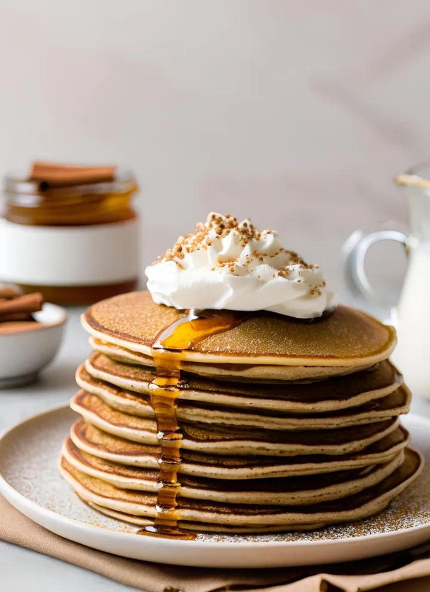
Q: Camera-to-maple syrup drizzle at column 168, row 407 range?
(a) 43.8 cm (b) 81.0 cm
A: (a) 43.8 cm
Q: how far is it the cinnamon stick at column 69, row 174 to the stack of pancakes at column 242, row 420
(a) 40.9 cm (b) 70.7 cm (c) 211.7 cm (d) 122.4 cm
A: (a) 40.9 cm
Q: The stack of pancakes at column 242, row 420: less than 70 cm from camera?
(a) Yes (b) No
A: (a) Yes
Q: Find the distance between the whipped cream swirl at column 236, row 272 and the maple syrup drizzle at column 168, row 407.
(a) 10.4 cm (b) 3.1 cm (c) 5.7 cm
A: (c) 5.7 cm
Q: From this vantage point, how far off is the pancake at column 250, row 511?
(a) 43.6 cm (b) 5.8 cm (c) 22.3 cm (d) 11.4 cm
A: (a) 43.6 cm
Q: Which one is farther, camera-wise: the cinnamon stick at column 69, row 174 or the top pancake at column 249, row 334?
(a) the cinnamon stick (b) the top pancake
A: (a) the cinnamon stick
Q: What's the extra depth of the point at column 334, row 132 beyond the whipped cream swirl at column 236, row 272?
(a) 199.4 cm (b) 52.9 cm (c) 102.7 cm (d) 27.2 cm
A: (b) 52.9 cm
